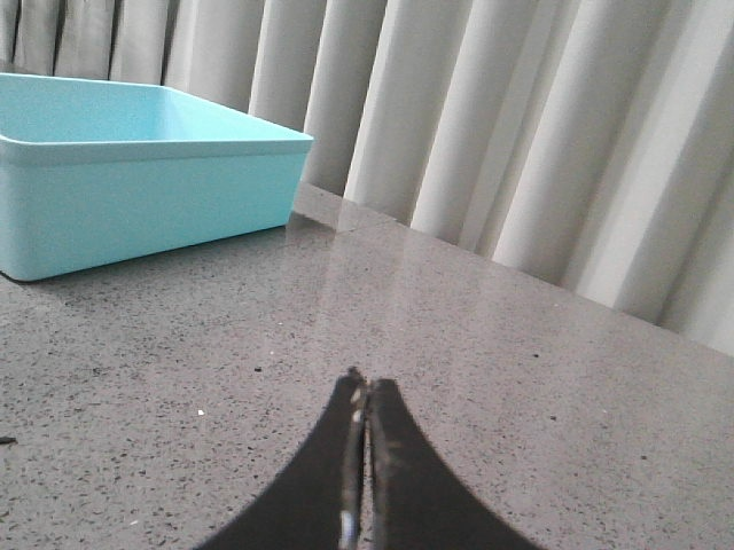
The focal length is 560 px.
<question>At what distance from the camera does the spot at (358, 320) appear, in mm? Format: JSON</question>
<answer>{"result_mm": 459}</answer>
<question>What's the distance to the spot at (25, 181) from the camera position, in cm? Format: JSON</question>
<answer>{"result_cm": 35.8}</answer>
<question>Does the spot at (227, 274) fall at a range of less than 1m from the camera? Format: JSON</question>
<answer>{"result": true}</answer>
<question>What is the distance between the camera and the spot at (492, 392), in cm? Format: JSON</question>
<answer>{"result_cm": 40.1}</answer>
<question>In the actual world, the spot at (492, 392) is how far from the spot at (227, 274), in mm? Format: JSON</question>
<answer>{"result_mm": 238}</answer>
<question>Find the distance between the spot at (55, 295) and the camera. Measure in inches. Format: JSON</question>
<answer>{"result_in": 15.2}</answer>
